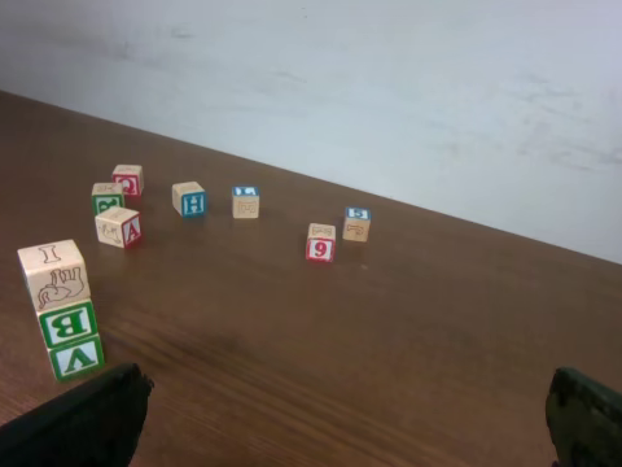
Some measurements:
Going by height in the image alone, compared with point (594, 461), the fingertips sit higher.
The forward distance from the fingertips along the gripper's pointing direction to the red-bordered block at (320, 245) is 338 millimetres.
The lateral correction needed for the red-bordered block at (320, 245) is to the left.
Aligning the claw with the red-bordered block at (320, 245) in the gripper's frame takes 29 millimetres to the left and 132 millimetres down.
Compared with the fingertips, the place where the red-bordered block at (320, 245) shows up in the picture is higher.
